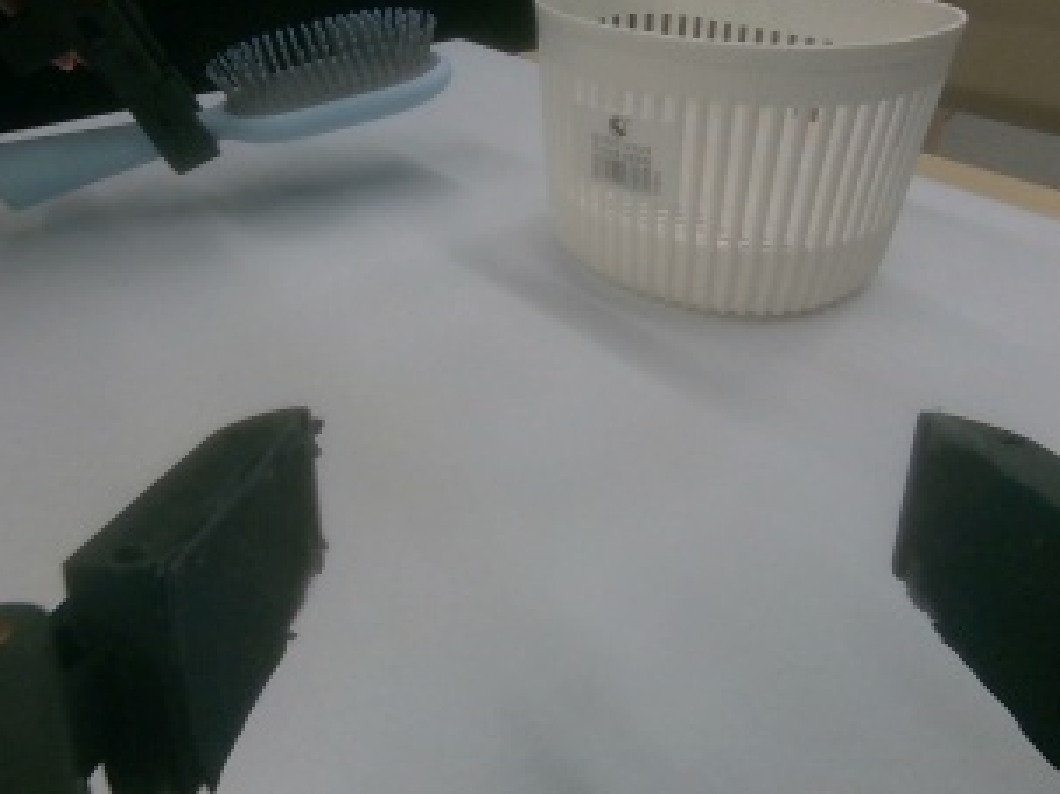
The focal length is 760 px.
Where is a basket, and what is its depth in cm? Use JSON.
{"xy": [750, 145], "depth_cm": 25.9}
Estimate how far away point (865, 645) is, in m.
0.187
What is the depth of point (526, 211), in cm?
37.5
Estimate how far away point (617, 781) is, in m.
0.162
